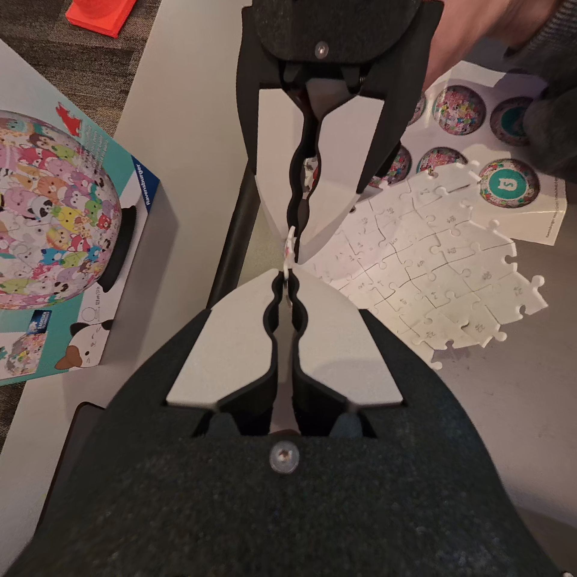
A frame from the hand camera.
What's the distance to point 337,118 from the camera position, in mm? 117
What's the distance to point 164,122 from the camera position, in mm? 255
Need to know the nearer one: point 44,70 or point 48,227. point 48,227
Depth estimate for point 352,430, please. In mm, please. 57
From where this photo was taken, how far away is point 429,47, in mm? 97
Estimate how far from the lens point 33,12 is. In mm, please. 1246
